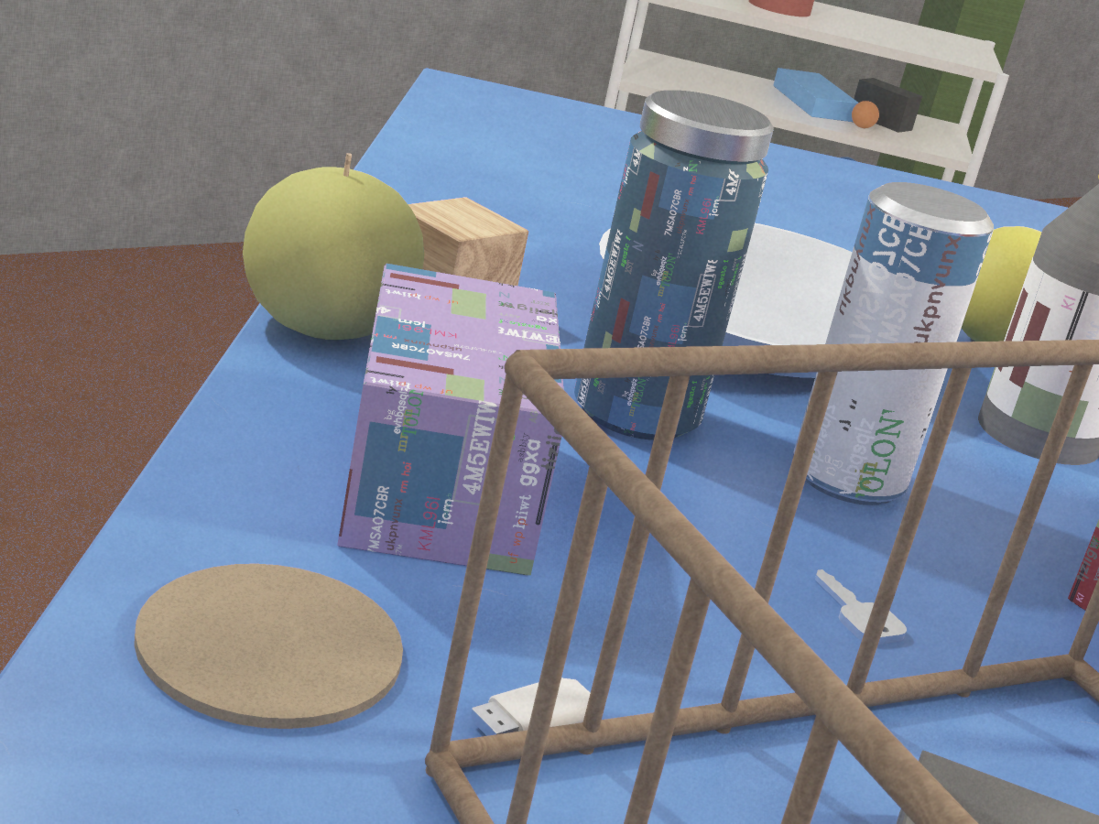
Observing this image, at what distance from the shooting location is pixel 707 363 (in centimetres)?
46.1

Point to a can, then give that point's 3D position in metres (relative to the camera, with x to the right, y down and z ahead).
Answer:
[896,302], at (0.143, -0.045, 0.673)

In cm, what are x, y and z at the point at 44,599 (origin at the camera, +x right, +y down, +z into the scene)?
(-63.2, 23.4, 203.8)

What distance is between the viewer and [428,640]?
558mm

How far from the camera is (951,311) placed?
677mm

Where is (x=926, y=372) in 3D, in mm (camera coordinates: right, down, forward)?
(159, -17, 687)

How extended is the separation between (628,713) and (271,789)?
128 mm

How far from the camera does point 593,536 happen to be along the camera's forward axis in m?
0.41

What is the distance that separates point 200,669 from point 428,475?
116 mm

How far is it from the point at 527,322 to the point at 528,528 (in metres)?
0.09

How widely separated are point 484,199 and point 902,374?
0.38 metres

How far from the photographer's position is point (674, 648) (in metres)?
0.37

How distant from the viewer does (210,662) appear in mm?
516

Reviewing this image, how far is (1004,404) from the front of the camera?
2.640 ft

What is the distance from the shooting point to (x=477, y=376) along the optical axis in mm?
594

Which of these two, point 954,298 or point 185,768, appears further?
point 954,298

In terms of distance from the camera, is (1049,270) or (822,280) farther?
(822,280)

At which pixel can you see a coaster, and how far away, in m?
(267, 645), 0.530 m
